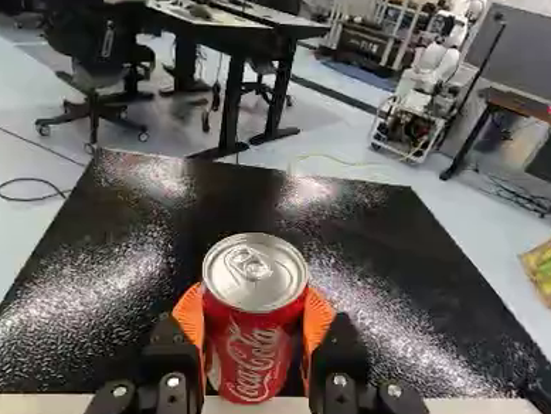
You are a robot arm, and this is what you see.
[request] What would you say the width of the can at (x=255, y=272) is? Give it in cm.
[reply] 3.8 cm
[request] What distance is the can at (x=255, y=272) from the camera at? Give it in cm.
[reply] 14.0 cm
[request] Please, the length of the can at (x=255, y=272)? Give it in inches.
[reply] 3.4 in
